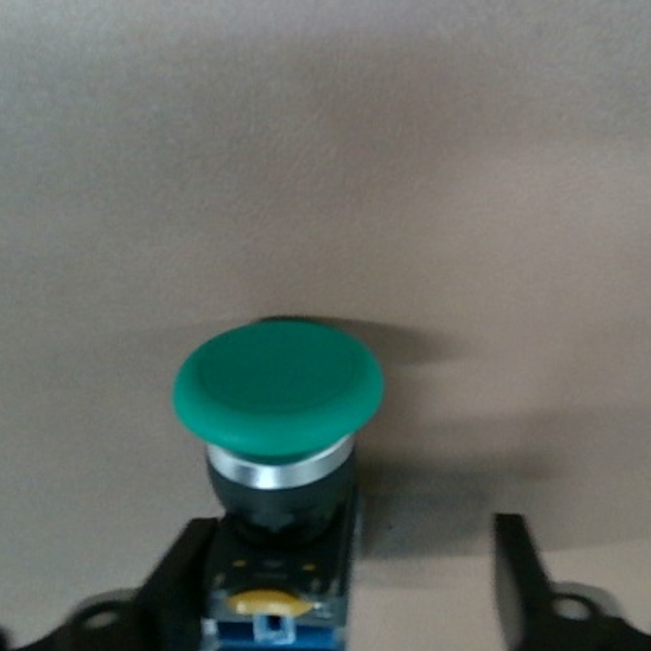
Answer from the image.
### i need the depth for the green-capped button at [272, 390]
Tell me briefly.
The green-capped button at [272, 390] is at a depth of 12 cm.

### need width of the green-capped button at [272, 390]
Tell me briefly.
Width-wise, the green-capped button at [272, 390] comes in at 4 cm.

